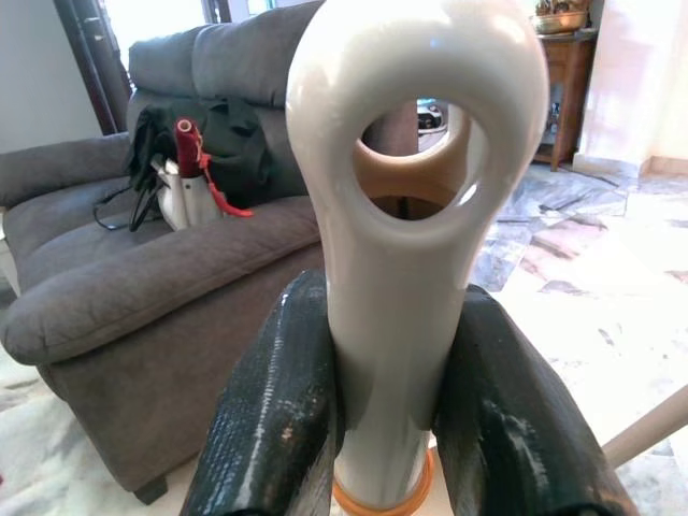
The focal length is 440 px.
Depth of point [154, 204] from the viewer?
107.4 centimeters
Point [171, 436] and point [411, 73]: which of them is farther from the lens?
point [171, 436]
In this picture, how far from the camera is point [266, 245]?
83.2 centimeters
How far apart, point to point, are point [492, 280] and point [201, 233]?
99.8 centimeters
